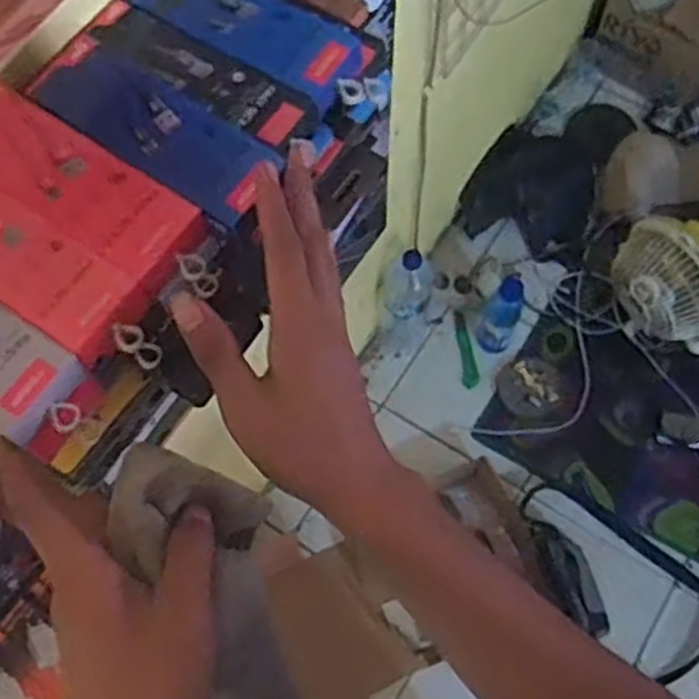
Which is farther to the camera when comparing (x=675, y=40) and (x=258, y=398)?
(x=675, y=40)

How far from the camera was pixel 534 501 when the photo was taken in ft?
5.123

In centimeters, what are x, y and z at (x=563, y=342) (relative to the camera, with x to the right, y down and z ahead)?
(42.2, -1.2, 168.9)

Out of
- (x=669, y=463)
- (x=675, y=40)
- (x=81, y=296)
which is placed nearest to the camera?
(x=81, y=296)

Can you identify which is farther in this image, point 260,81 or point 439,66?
point 439,66

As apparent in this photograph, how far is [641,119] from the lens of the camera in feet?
6.576

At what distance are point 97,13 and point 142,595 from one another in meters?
0.366

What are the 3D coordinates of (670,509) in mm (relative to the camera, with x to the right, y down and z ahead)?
(582, 291, 1542)

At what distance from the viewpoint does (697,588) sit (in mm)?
1483

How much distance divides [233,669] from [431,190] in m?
1.522

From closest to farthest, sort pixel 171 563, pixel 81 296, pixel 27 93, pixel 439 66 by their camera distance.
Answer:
pixel 171 563 < pixel 81 296 < pixel 27 93 < pixel 439 66

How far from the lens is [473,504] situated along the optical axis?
1513 mm

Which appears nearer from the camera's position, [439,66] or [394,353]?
[439,66]

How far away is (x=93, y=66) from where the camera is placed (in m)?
0.486

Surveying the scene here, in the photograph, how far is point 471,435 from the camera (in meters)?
1.622

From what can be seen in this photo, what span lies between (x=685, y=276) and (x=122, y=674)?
1.354 meters

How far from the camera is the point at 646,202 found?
1866 mm

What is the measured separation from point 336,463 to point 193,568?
88mm

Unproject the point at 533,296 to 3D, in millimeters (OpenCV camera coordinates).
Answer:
(373, -106, 1744)

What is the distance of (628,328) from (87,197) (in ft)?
4.638

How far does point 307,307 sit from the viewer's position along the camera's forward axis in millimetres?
432

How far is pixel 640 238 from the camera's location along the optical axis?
1601mm

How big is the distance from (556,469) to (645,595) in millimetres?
264
